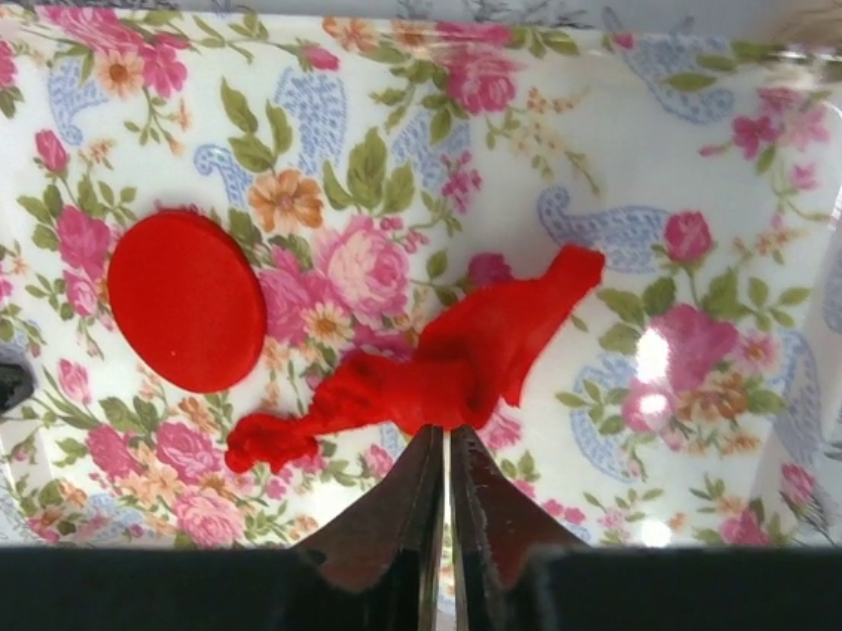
Does the round red dumpling wrapper fall inside the right half of the frame?
=> no
Would a person facing the camera need to reach to their right to get the round red dumpling wrapper?
=> yes
